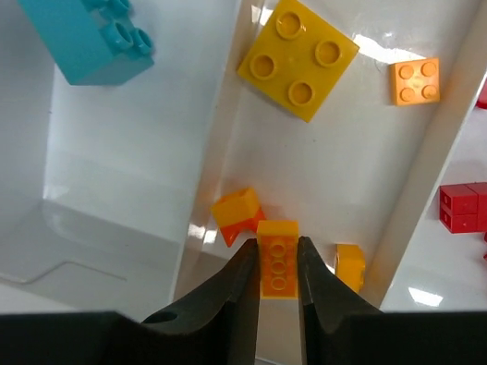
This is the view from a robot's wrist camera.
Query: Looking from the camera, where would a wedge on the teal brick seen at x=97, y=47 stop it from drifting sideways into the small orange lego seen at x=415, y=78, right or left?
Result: Right.
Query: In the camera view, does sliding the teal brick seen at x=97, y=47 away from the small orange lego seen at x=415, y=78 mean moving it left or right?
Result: Left.
